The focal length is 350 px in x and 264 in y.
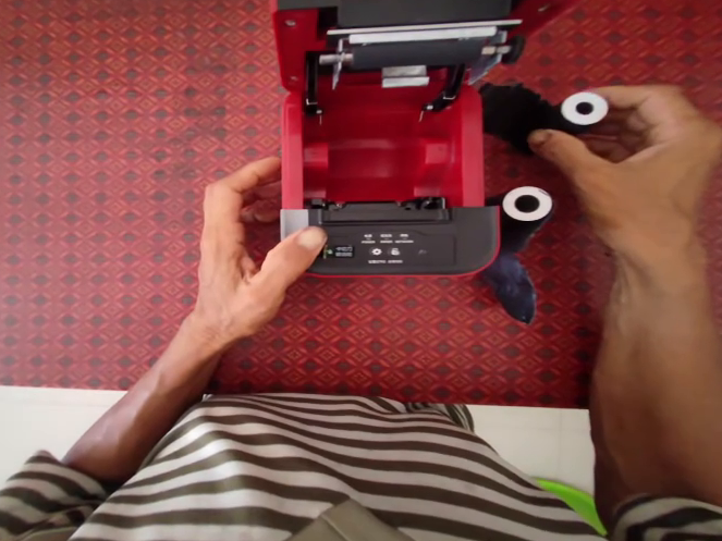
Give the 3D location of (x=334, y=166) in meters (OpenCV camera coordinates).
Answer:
(-0.020, -0.106, 0.266)

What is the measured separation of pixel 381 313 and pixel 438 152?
0.173 metres

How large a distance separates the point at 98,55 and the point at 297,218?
29.8cm

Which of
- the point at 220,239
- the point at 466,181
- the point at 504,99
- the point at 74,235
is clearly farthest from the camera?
the point at 504,99

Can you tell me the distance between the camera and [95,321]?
0.897 feet

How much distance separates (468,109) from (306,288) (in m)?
0.201

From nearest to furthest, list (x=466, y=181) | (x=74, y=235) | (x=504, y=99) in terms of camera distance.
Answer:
(x=466, y=181), (x=74, y=235), (x=504, y=99)

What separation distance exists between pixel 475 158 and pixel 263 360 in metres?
0.257

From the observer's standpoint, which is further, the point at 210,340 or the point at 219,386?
the point at 219,386

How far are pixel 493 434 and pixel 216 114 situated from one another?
1.793 metres

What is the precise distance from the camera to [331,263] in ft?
0.670

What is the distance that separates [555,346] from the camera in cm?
34.9

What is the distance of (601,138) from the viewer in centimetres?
31.9

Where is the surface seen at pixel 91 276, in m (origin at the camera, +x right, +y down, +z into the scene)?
(-0.240, 0.010, 0.269)

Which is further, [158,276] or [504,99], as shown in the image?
[504,99]

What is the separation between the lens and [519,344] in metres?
0.343

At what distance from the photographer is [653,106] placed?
0.265 meters

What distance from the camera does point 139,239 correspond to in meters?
0.273

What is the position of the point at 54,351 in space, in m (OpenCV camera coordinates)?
(-0.275, 0.100, 0.267)

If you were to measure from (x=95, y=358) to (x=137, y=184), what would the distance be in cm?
21.2

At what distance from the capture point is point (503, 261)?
294mm

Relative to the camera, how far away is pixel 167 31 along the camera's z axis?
0.863 ft
